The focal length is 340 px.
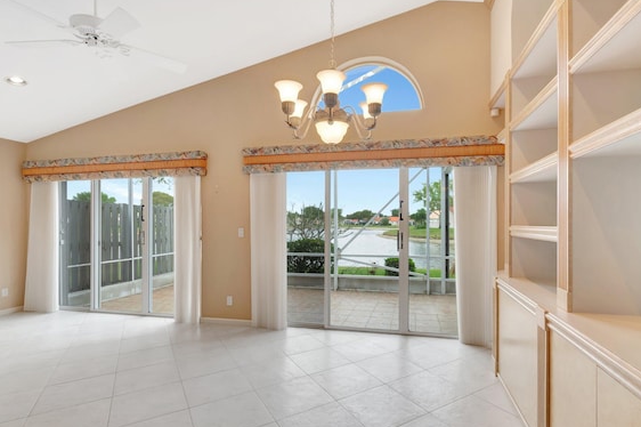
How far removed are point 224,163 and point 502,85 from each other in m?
3.31

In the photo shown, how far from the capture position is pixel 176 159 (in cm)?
449

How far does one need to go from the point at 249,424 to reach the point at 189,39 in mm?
3511

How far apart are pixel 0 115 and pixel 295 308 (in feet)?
14.6

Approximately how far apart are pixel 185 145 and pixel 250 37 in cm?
170

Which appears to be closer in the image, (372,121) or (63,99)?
(372,121)

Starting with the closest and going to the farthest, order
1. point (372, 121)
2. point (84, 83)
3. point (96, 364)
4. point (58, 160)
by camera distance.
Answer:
point (372, 121) → point (96, 364) → point (84, 83) → point (58, 160)

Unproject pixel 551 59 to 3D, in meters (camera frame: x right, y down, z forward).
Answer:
(1.70, -1.13, 2.38)

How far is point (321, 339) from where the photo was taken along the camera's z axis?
153 inches

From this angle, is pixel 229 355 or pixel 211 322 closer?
pixel 229 355

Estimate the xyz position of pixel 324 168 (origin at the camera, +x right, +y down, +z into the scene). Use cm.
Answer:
(6, -54, 399)

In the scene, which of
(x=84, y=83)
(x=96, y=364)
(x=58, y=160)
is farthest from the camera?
(x=58, y=160)

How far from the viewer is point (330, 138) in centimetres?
227

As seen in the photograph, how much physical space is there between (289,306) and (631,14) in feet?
14.3

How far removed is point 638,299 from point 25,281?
7.06 m

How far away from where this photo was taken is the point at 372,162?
3827 millimetres

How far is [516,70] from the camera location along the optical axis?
262 centimetres

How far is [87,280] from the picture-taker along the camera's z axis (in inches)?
213

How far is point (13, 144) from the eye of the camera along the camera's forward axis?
5161 millimetres

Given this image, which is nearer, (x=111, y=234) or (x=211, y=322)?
(x=211, y=322)

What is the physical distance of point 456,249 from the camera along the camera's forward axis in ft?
12.0

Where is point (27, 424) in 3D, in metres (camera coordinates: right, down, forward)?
(-1.97, 1.42, 2.40)

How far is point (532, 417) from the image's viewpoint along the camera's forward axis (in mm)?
1976
